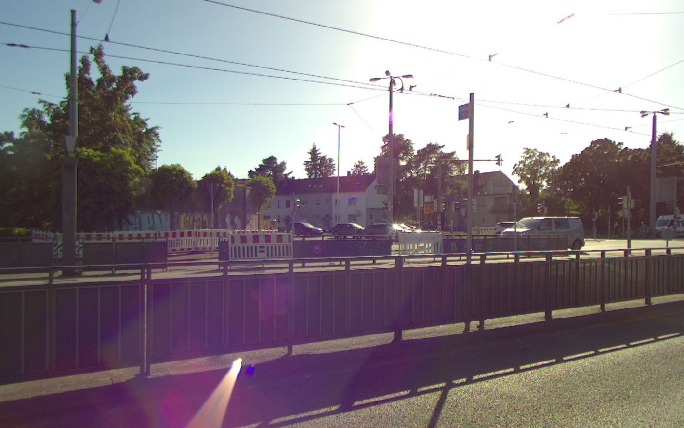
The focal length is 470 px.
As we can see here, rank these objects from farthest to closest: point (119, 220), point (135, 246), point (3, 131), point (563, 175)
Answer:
1. point (563, 175)
2. point (3, 131)
3. point (119, 220)
4. point (135, 246)

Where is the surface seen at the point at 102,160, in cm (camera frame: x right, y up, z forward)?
(-1048, 223, 2060)

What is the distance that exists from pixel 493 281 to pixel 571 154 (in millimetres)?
72962

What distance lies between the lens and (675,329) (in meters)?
6.79

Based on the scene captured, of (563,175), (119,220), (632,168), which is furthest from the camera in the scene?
(563,175)

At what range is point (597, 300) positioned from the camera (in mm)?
7911

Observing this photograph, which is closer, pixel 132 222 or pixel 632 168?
pixel 132 222

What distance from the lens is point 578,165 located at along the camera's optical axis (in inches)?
2923

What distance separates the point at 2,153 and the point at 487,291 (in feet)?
137

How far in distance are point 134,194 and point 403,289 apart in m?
19.8

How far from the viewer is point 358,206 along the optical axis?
7980cm

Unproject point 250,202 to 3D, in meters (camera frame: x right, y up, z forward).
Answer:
(-5.91, 0.68, 30.54)

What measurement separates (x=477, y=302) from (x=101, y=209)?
19.2 meters

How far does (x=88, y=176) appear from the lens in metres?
20.2

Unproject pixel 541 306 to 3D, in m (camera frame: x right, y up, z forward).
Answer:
(2.96, -1.32, 7.08)

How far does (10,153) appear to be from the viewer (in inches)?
1584

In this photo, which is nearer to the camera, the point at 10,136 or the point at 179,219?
the point at 179,219

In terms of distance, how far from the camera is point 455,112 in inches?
257

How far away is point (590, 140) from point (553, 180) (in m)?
10.3

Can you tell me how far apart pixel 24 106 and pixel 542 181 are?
69.3 metres

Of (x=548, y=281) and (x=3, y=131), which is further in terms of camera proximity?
(x=3, y=131)

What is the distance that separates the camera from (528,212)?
7796 cm

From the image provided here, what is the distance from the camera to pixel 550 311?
23.8 feet
